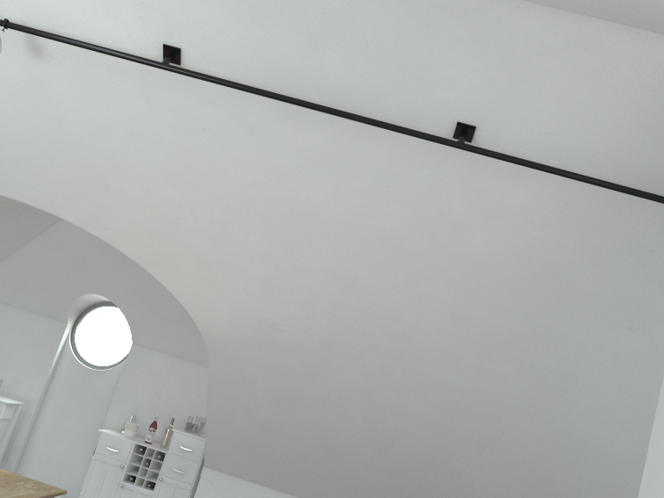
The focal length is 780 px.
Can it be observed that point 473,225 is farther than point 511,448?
No

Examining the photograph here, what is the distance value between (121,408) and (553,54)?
21.2 ft

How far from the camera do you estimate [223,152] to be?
5.29 metres

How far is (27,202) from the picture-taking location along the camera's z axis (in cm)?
613

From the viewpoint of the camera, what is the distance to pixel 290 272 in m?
5.85

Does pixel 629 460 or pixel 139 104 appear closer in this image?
pixel 139 104

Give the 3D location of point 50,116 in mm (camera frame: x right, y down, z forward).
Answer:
(-1988, -937, 5499)

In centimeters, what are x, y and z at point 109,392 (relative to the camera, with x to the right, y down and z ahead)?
(-256, 165, 899)

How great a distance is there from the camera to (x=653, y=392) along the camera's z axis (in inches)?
222

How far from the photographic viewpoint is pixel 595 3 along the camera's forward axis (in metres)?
3.66

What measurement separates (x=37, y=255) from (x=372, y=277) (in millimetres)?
4574

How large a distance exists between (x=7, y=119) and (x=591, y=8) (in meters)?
4.06

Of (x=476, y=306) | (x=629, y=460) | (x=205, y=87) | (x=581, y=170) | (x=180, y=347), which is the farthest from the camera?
(x=180, y=347)

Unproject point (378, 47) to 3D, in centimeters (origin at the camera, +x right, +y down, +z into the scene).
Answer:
(27, -117, 450)

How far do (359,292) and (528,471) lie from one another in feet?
7.46

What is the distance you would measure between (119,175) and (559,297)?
10.6 ft

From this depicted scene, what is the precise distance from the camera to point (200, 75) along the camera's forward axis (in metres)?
4.77

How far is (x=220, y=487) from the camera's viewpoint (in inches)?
310

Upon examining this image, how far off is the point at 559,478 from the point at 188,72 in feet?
14.7

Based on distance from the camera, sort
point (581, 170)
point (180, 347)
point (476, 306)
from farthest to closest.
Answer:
point (180, 347) → point (476, 306) → point (581, 170)

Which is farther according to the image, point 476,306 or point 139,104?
point 476,306

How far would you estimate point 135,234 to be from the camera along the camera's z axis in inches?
238

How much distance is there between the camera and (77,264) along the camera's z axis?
334 inches
